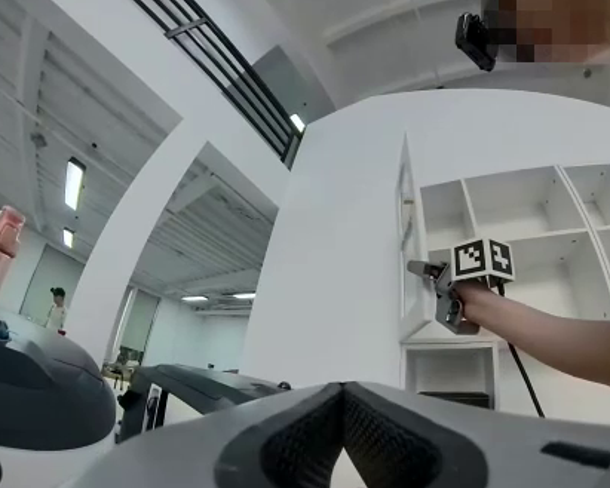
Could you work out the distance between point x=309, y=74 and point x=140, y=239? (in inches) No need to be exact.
139 inches.
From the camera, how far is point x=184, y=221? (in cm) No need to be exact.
288 centimeters.
